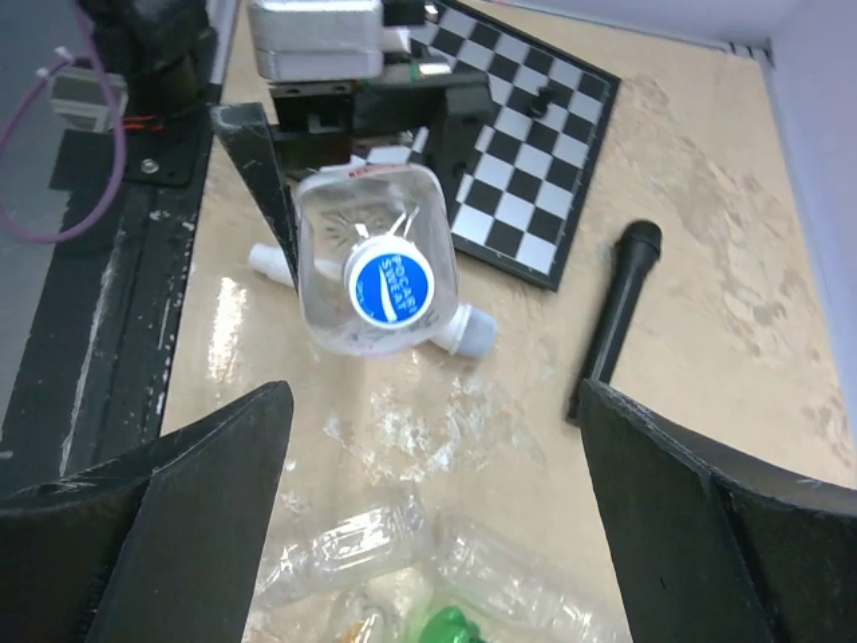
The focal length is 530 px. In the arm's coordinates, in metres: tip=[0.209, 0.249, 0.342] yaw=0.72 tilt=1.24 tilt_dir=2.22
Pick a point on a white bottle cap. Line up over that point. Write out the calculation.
White bottle cap: at (388, 275)
Going straight down, the gripper lands at: (357, 482)
Offset right in the image: about -0.013 m, ignoring height (the point only appears right of the landing spot because of the viewpoint)
Offset up in the image: about 0.042 m
Image right, in the arm's axes = (cos(yaw), sin(yaw)) = (cos(0.72), sin(0.72)) = (0.752, 0.659)
Image up, in the arm's axes = (-sin(yaw), cos(yaw)) = (-0.659, 0.752)
Move = offset right * image right + offset up * image up = -0.013 * (0.752, 0.659) + 0.042 * (-0.659, 0.752) = (-0.037, 0.023) m
Target = tip + move = (0.209, 0.249) + (-0.037, 0.023) = (0.172, 0.272) m
Distance to move = sqrt((-0.037)^2 + 0.023^2) = 0.044 m
Lined up to begin with (within 0.02 m)? 0.044 >= 0.02, so no
